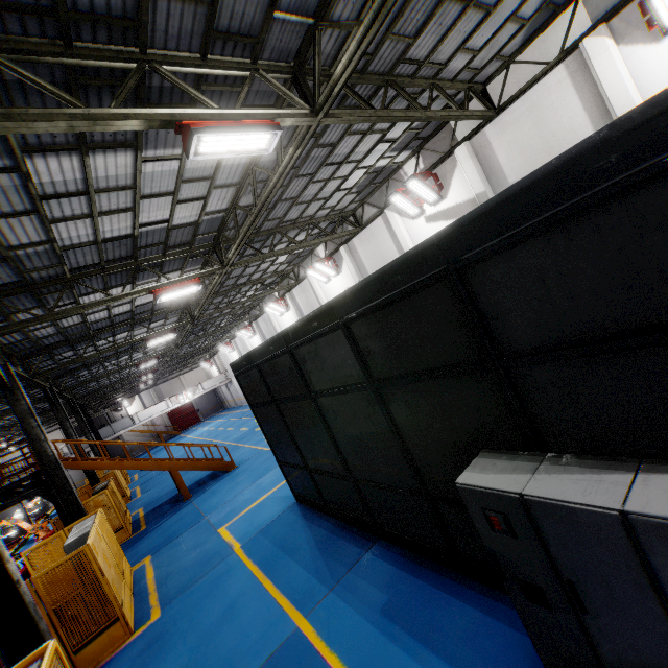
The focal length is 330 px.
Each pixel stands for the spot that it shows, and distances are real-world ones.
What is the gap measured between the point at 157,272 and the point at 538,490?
1234 centimetres

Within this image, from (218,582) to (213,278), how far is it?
10808 mm

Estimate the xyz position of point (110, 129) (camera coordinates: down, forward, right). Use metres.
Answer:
(-2.85, 4.67, -3.13)

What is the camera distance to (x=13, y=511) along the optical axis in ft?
113

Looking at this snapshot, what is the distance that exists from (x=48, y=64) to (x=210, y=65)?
88.5 inches

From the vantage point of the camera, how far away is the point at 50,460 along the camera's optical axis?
1159cm

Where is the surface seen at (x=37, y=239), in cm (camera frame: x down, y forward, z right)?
(-227, 802, -713)

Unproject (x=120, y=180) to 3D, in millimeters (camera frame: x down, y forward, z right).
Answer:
(-3425, 7430, -4748)

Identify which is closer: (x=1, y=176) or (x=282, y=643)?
(x=282, y=643)

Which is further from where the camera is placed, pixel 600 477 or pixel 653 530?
pixel 600 477

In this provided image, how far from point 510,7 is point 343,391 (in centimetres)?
998

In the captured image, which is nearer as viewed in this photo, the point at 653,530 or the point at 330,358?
the point at 653,530

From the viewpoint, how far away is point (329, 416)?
6406mm

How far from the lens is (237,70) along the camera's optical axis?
5930mm

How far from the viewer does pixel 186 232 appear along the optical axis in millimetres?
11164

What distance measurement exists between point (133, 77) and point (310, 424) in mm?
6619

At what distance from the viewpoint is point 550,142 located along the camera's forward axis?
33.2 ft

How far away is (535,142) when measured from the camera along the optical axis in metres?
10.4

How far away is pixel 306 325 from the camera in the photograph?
5.65 meters

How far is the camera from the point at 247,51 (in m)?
5.88

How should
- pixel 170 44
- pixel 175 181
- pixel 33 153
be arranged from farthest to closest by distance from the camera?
pixel 175 181 → pixel 33 153 → pixel 170 44

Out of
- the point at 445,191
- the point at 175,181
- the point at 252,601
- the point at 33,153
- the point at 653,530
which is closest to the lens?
the point at 653,530

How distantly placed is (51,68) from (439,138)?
1176 cm
